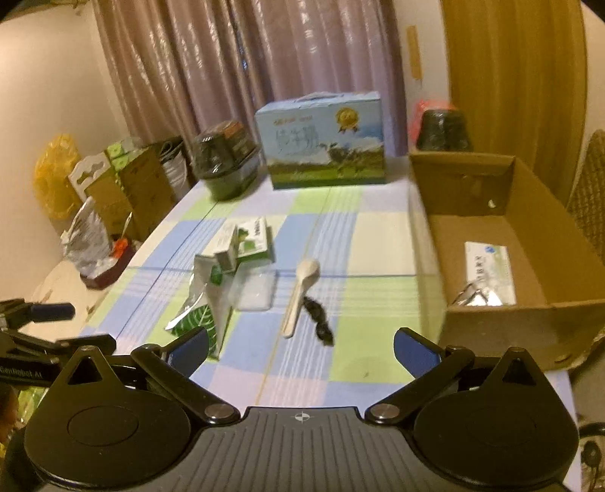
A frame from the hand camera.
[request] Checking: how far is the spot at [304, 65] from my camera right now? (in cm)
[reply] 127.6
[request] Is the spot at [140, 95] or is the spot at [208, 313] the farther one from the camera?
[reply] spot at [140, 95]
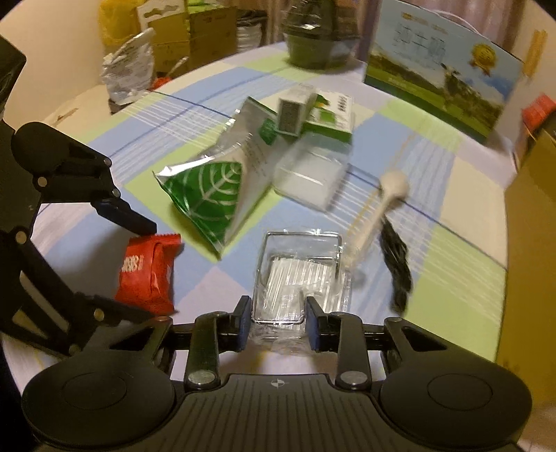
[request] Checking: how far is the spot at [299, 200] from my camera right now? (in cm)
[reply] 24.4
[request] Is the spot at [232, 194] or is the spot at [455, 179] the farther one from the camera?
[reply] spot at [455, 179]
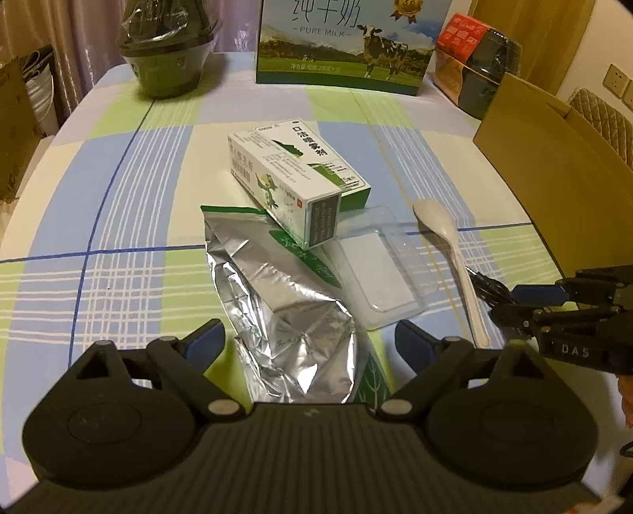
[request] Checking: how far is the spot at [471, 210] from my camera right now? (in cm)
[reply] 28.8
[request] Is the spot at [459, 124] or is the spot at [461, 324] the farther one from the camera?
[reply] spot at [459, 124]
